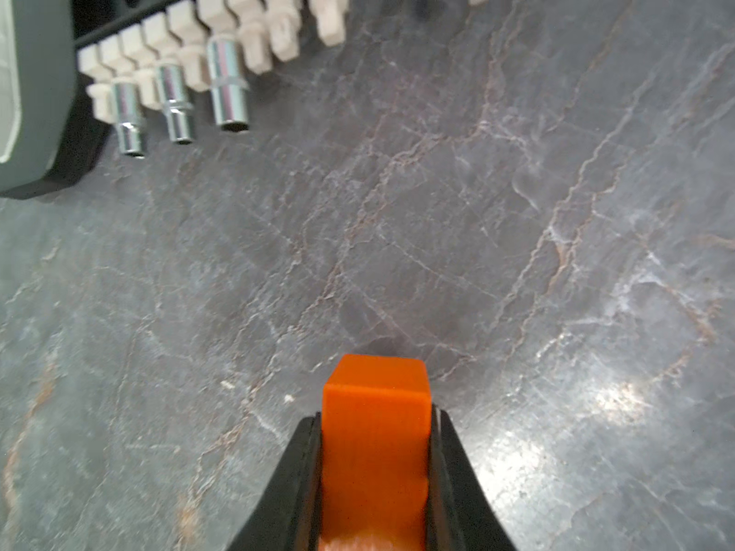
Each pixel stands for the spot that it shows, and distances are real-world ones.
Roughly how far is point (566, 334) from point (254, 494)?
14.7cm

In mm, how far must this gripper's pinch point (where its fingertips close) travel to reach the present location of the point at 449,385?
42

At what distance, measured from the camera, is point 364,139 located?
128 mm

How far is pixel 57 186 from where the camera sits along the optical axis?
145mm

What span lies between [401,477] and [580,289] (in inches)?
3.50

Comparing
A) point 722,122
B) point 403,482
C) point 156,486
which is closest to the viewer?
point 403,482

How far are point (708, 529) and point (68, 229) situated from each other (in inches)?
11.68

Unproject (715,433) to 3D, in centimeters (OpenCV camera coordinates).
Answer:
(11.9, 5.0, 11.0)

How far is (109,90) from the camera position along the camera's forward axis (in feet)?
0.413

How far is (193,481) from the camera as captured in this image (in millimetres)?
148

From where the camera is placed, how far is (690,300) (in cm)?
11.0

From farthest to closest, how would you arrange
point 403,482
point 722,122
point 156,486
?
point 156,486, point 722,122, point 403,482

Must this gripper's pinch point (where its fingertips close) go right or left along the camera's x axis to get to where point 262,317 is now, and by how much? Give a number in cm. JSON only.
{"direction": "left", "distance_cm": 5.1}

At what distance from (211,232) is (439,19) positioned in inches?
5.08

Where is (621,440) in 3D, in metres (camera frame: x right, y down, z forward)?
(0.092, 0.055, 0.115)

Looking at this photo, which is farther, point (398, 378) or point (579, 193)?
point (579, 193)

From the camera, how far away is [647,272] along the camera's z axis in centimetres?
11.2

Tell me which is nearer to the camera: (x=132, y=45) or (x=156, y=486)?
(x=132, y=45)

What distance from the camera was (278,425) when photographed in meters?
0.139

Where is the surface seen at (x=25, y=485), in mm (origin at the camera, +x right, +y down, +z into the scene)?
(-187, 107, 167)

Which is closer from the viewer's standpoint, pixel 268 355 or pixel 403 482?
pixel 403 482

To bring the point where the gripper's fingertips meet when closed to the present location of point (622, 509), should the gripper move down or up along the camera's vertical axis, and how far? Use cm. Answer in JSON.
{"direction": "down", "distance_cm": 3.0}

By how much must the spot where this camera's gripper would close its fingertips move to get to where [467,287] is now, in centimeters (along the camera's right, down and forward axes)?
(3.6, -4.4, 2.7)

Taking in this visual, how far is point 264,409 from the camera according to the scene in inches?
5.52

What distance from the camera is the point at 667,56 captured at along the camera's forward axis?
0.108m

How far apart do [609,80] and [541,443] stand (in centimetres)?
12.7

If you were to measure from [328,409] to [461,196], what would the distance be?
88 mm
